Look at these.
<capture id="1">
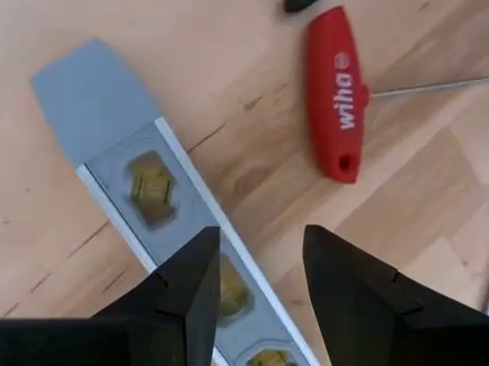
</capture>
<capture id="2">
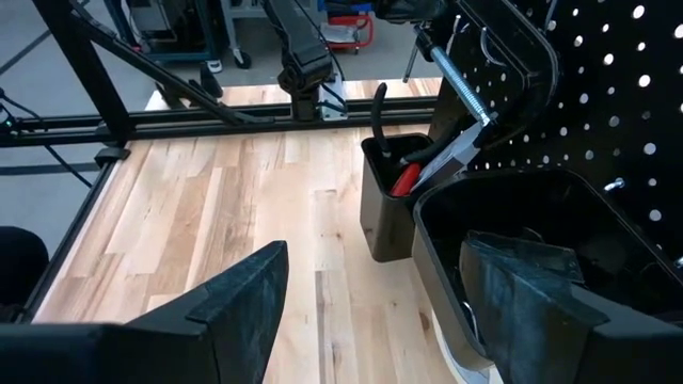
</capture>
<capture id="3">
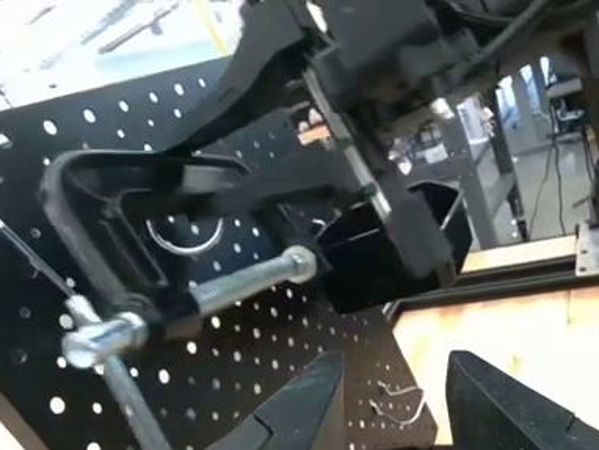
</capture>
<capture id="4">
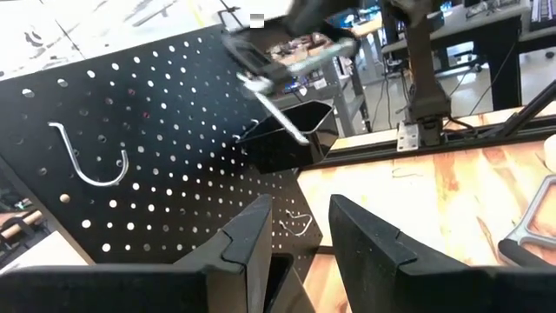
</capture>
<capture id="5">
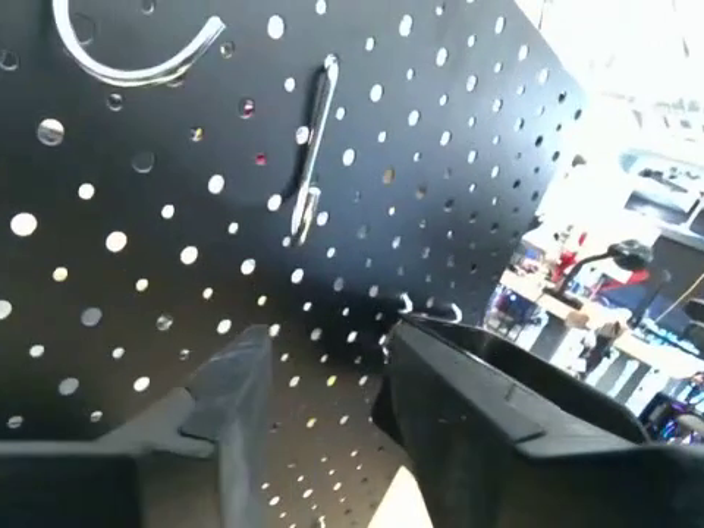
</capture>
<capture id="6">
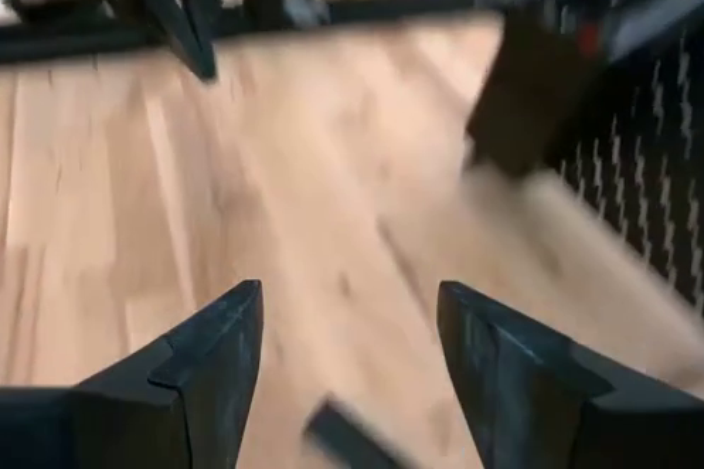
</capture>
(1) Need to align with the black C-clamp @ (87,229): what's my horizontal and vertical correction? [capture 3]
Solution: 9.6 cm to the left, then 1.8 cm up
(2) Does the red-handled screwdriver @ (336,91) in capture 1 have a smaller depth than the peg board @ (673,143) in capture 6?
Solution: yes
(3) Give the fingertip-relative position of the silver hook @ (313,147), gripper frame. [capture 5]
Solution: 0.4 cm to the left, then 3.8 cm up, then 7.6 cm forward
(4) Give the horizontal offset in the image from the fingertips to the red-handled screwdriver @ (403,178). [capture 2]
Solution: 5.5 cm to the right
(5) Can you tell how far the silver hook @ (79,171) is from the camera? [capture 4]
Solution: 22.1 cm
